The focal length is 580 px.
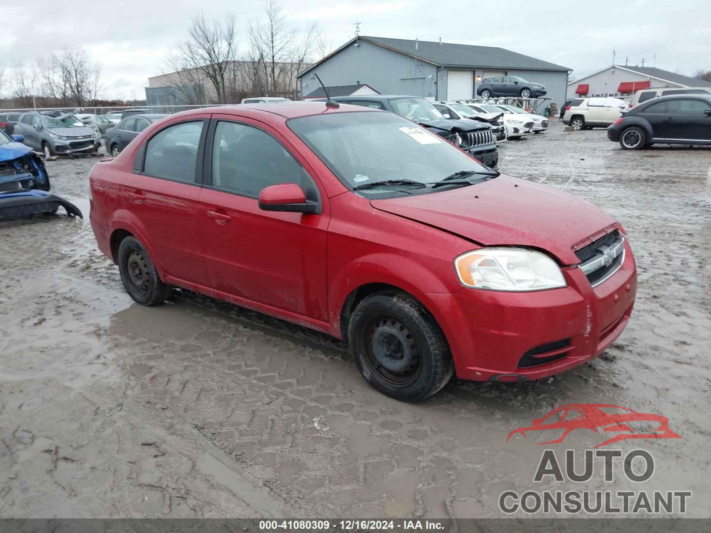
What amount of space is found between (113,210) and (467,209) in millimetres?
3431

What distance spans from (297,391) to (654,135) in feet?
54.8

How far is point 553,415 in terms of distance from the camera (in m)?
3.38

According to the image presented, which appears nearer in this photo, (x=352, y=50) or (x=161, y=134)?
(x=161, y=134)

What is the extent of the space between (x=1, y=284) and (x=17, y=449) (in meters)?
3.72

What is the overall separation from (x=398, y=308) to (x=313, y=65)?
4585cm

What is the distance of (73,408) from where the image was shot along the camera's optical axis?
3.64 metres

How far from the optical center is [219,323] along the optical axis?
496 cm

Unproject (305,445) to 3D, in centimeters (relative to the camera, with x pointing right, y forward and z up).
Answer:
(-28, 319, -99)

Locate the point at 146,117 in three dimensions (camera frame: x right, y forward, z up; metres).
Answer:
(-6.32, 17.48, 4.52)

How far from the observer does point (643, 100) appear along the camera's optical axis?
86.2 ft

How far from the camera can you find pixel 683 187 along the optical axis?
35.6 feet

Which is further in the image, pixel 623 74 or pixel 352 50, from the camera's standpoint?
pixel 623 74

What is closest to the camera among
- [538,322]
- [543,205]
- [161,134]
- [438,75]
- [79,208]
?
[538,322]

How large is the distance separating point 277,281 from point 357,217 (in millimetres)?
840

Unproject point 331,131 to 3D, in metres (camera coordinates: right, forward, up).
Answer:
(-0.17, 4.06, 0.95)

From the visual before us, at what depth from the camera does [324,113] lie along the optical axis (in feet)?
14.1

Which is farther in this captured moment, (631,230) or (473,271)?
(631,230)

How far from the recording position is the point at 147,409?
361 centimetres

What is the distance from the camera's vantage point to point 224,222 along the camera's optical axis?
421cm

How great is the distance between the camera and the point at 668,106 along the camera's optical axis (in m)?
16.4

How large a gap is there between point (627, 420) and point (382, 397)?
1.42 m

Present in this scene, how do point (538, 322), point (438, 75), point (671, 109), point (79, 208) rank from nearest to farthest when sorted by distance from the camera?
1. point (538, 322)
2. point (79, 208)
3. point (671, 109)
4. point (438, 75)
